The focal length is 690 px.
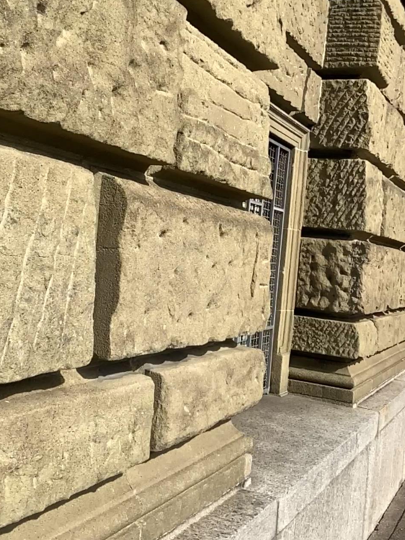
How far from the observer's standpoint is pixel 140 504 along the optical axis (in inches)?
76.5

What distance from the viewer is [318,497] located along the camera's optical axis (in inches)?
119

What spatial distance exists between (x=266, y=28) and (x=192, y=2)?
575 millimetres

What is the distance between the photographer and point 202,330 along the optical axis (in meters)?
2.06

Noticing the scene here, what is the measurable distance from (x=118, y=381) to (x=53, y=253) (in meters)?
0.43

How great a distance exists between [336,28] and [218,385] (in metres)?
2.76

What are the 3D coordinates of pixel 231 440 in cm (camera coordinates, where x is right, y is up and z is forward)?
(10, -61, 253)

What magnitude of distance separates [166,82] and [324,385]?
283cm

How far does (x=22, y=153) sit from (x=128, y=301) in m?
0.49

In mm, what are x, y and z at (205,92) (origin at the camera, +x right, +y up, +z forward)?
(8, 541, 2057)

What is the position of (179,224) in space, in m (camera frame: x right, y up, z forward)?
(-0.06, 0.13, 1.93)

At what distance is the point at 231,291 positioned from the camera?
229 cm

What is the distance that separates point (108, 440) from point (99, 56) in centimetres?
89

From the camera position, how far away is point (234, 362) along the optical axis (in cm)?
242

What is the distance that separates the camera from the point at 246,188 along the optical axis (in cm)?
239

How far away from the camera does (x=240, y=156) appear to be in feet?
7.56

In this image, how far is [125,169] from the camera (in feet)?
5.91

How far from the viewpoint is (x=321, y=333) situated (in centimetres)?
427
